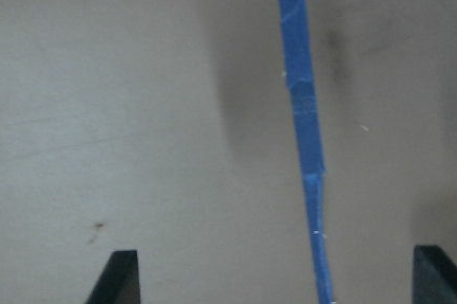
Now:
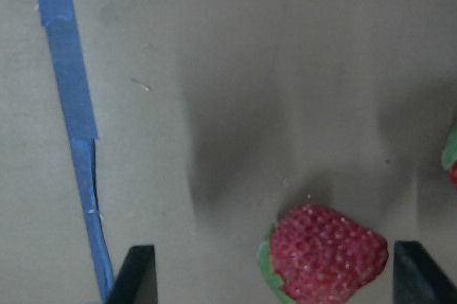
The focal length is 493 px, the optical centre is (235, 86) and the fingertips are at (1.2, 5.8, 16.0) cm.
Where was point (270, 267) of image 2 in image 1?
out of view
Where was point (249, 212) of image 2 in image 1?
[444, 220]
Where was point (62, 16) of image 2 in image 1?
[302, 79]
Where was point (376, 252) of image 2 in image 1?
out of view
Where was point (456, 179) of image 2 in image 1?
out of view
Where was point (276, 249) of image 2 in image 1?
out of view
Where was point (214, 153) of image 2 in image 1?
[418, 177]
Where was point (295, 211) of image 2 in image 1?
out of view
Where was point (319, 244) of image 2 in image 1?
out of view
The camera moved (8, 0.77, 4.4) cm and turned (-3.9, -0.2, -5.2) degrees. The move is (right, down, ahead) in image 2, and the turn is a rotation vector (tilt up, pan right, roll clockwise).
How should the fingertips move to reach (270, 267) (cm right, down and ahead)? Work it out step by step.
Match in image 1: out of view, so can't triangulate
Depth by eye ≈ 15.2 cm
Right of the camera = (x − centre x) × depth / focal length = (270 − 235) × 15.2 / 493 = 1.1 cm
Down from the camera = (y − centre y) × depth / focal length = (267 − 86) × 15.2 / 493 = 5.6 cm
From the fingertips = (right, down, depth) − fingertips = (1.1, 5.6, 15.2) − (1.2, 5.8, 16.0) = (-0.1, -0.2, -0.8) cm
Would the fingertips close on that exact spot? yes
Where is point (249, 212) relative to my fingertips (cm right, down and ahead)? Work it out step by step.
Match in image 1: (444, 220)
Lens distortion: small
Without the rotation = (444, 220) rotated by (3.9, 0.2, 5.2) degrees = (431, 203)
Shift in x = 431 − 249 = 182 px
Pixels from centre = 431 − 235 = 196 px
Depth = (focal length × move right − pixels from centre × move ahead) / shift = (493 × 8 − 196 × 4.4) / 182 = (3944 − 862.4) / 182 = 3081.6 / 182 = 16.9 cm
Right of the camera = (x − centre x) × depth / focal length = (249 − 235) × 16.9 / 493 = 0.5 cm
Down from the camera = (y − centre y) × depth / focal length = (212 − 86) × 16.9 / 493 = 4.3 cm
From the fingertips = (right, down, depth) − fingertips = (0.5, 4.3, 16.9) − (1.2, 5.8, 16.0) = (-0.7, -1.5, 0.9) cm
Would the fingertips close on that exact spot? maybe
